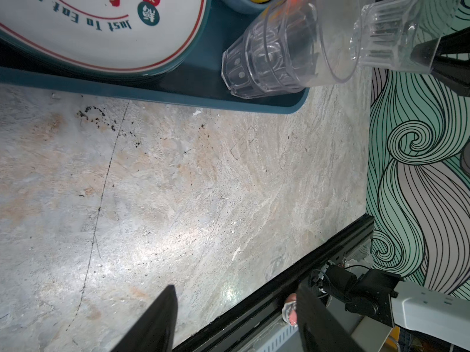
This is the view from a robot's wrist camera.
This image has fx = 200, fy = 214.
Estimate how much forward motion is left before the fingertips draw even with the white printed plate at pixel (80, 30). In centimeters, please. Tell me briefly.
12.7 cm along the approach axis.
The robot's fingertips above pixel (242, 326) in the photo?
Yes.
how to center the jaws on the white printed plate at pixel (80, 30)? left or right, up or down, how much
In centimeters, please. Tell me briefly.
Go 11.8 cm to the left and 11.7 cm up.
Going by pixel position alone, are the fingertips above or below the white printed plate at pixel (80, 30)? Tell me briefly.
In the camera image, the fingertips are below the white printed plate at pixel (80, 30).
